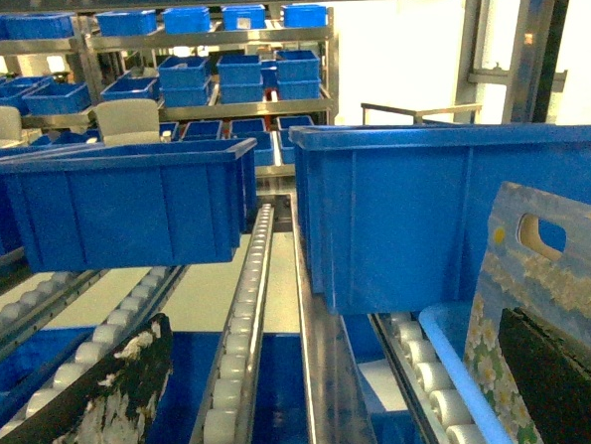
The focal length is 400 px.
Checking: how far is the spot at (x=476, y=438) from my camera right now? The spot at (x=476, y=438) sits about 251 mm away.
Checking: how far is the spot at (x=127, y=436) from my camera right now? The spot at (x=127, y=436) sits about 79 mm away.
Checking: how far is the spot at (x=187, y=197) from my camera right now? The spot at (x=187, y=197) sits about 587 mm away.
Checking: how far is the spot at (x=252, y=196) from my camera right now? The spot at (x=252, y=196) sits about 938 mm away.
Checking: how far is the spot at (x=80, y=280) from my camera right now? The spot at (x=80, y=280) sits about 632 mm away.
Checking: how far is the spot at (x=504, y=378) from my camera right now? The spot at (x=504, y=378) sits about 252 mm away.
